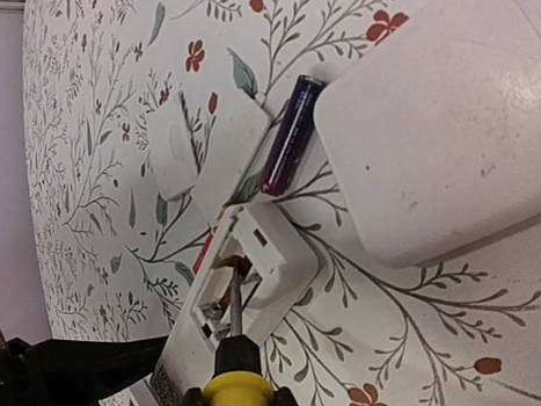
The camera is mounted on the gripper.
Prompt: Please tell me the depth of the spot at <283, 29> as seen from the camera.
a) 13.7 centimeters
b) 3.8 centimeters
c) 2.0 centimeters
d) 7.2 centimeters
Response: a

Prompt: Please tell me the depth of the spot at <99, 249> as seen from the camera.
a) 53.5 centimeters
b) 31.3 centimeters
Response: b

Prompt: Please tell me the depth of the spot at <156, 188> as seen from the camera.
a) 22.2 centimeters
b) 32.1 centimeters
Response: a

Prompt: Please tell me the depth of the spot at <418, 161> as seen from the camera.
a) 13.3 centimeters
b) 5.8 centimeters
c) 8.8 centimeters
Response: c

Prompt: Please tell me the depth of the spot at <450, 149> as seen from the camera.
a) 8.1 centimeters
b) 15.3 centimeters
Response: a

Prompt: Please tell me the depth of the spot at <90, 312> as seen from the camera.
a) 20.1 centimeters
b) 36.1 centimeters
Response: b

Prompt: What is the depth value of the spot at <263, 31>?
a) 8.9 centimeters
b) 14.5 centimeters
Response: b

